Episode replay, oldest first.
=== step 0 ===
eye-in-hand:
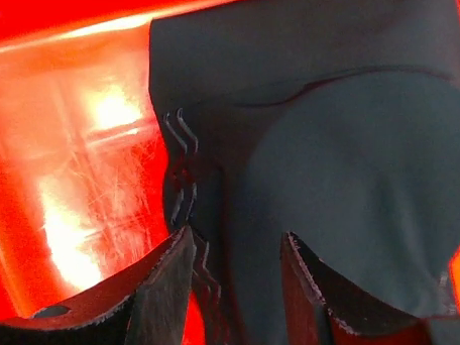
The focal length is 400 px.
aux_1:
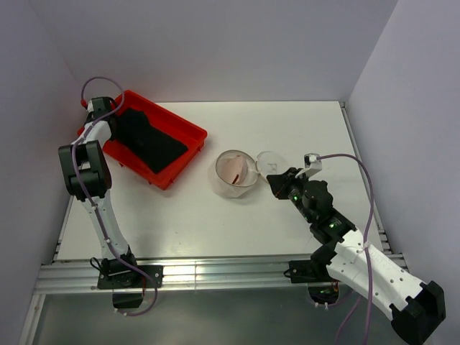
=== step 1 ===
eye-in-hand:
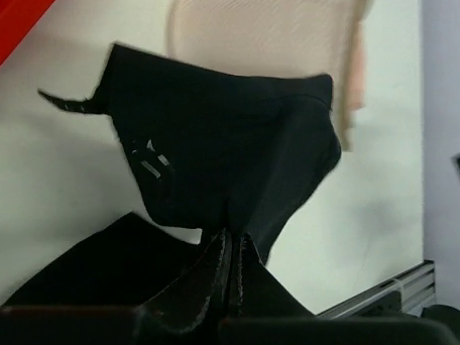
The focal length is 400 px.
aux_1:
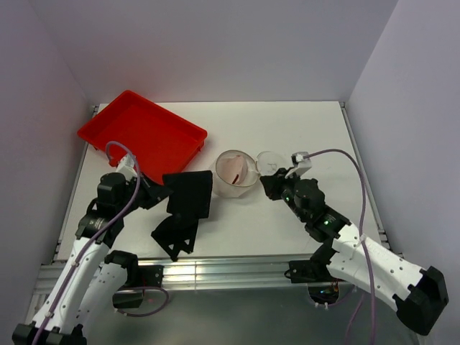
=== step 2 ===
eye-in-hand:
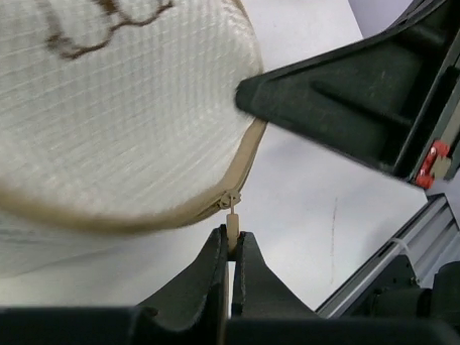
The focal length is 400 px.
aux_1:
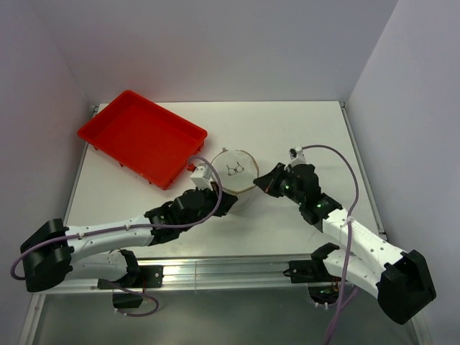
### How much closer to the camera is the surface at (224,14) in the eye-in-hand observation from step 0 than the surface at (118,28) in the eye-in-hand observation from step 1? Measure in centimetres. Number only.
15.3

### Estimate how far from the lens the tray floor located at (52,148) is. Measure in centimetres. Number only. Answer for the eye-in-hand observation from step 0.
16.5

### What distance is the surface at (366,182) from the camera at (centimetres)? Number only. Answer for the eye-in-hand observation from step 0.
16.2

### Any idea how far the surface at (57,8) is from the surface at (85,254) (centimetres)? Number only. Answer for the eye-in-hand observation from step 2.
18.6

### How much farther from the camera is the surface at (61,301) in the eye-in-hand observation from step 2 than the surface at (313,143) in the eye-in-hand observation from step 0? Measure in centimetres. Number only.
9.5

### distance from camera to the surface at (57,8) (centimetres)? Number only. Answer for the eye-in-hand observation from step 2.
12.2

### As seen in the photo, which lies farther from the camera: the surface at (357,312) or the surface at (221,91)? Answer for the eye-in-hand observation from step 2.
surface at (357,312)

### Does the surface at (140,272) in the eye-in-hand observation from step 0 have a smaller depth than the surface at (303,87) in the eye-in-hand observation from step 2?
yep

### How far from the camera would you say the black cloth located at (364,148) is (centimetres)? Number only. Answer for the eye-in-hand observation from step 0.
16.1

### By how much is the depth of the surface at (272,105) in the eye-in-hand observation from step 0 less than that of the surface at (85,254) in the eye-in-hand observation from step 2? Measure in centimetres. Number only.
11.2

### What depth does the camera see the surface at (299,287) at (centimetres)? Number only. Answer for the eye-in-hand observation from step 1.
47.3

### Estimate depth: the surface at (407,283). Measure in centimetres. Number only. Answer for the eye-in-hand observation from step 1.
69.8

